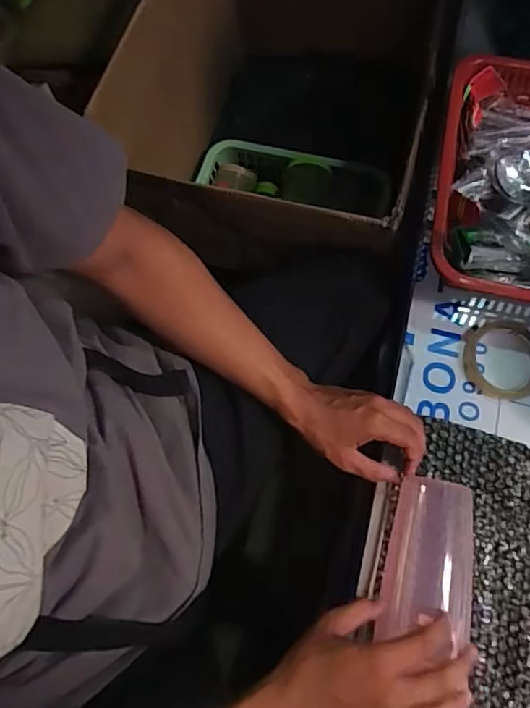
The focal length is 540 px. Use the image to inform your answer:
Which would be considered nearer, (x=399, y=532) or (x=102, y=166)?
(x=102, y=166)

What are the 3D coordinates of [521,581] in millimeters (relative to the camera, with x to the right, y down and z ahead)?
(276, 235, 595)

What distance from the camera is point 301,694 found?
0.449 metres

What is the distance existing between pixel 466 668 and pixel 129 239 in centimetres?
45.4

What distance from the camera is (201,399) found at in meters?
0.555

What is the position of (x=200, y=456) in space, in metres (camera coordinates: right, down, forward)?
(-0.057, 0.090, 0.536)

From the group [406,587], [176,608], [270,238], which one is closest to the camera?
[176,608]

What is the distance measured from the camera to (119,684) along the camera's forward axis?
91.4cm

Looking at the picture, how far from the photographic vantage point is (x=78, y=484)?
0.422m

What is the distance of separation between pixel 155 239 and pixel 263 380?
0.175m

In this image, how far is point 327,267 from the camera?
729mm

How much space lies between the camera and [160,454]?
50.2 centimetres

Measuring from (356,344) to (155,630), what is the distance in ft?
1.233

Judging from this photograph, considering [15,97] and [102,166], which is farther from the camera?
[102,166]

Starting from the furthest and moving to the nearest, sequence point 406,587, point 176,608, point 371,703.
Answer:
point 406,587 → point 176,608 → point 371,703

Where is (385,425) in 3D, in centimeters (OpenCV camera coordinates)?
(12.6, 6.8, 56.0)

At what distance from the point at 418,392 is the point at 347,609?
248 millimetres

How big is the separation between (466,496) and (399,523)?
0.077m

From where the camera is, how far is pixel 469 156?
0.687 meters

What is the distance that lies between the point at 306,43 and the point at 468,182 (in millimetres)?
704

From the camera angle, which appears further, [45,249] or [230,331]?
[230,331]

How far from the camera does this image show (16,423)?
1.174ft

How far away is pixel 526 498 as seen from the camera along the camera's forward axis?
60.7cm
